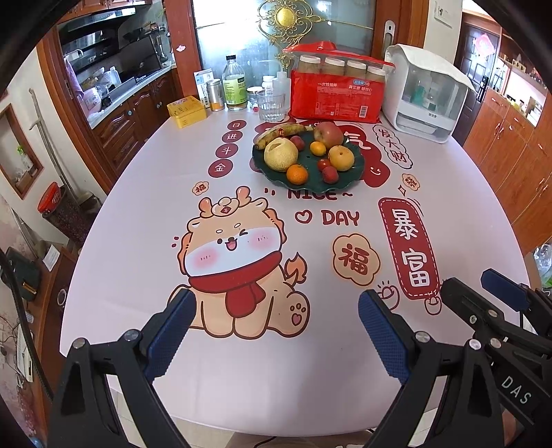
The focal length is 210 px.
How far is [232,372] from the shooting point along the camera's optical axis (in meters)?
0.228

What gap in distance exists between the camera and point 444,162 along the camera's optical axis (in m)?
0.466

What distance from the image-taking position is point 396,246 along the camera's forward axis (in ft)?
1.054

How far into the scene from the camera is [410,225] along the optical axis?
34.4 cm

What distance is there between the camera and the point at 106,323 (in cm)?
25.2

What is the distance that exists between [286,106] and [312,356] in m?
0.618

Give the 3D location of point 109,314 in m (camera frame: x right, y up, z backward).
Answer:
(-0.283, -0.138, -0.262)

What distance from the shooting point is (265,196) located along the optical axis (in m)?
0.387

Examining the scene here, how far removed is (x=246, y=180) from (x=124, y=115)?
4.663 ft

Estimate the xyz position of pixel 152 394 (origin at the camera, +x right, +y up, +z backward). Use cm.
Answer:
(-3.7, -4.9, -4.3)

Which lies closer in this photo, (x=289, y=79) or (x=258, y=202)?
(x=258, y=202)

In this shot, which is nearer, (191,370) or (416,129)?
(191,370)

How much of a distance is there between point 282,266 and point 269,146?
23.7 centimetres

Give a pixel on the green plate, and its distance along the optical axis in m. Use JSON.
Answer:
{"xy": [352, 172], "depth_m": 0.398}

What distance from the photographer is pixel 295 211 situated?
0.365 meters

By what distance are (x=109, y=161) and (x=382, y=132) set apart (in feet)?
4.935

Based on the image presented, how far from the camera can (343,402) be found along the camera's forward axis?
19.8 cm

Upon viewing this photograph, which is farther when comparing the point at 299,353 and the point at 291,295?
the point at 291,295
